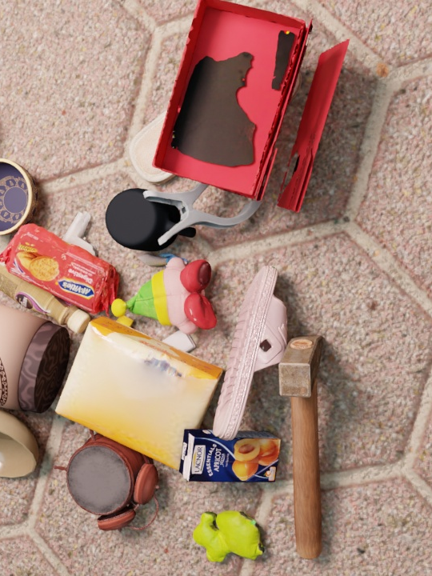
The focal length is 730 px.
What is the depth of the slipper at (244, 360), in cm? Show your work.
Edge pixels: (273, 266), (230, 439)
Physical span parallel to the image plane ≈ 23.2 cm
Span in the image = √((273 - 230)² + (439 - 266)²) = 178 px
Distance = focal length · physical span / span in the image = 730 · 23.2 / 178 = 95.1 cm
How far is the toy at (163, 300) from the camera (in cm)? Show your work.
Edge pixels: (111, 309), (214, 310)
Physical span parallel to the image plane ≈ 14.4 cm
Span in the image = √((214 - 111)² + (310 - 309)²) = 103 px
Distance = focal length · physical span / span in the image = 730 · 14.4 / 103 = 102.1 cm
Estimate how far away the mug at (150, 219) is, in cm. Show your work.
Edge pixels: (116, 195), (193, 237)
Physical span parallel to the image plane ≈ 12.1 cm
Span in the image = √((193 - 116)² + (237 - 195)²) = 88 px
Distance = focal length · physical span / span in the image = 730 · 12.1 / 88 = 100.4 cm
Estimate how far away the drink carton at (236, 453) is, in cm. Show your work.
Edge pixels: (181, 455), (278, 457)
Physical span parallel to the image plane ≈ 13.0 cm
Span in the image = √((278 - 181)² + (457 - 455)²) = 97 px
Distance = focal length · physical span / span in the image = 730 · 13.0 / 97 = 97.8 cm
